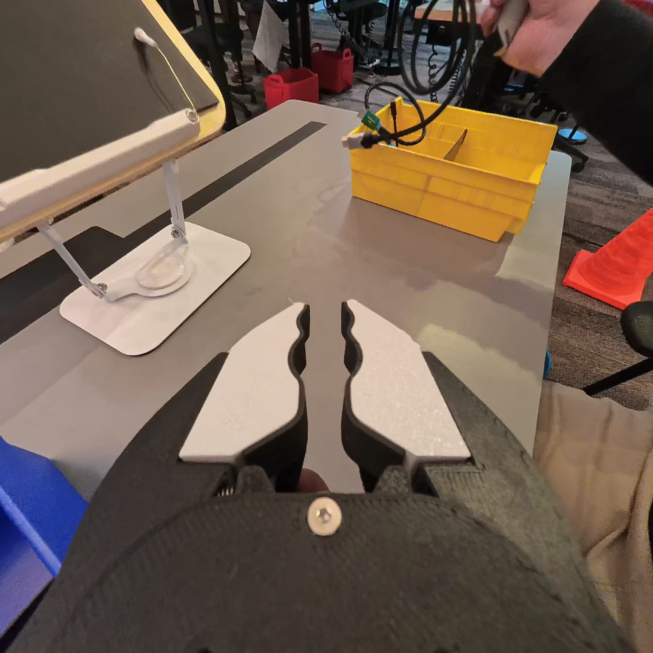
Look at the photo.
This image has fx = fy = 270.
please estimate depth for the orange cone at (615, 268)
I'd say 1.210 meters.
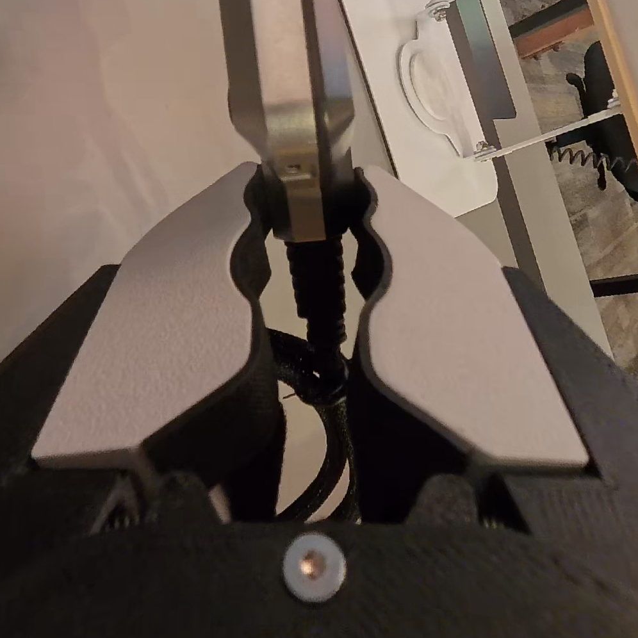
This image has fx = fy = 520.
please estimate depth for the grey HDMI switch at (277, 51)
I'd say 0.066 meters.
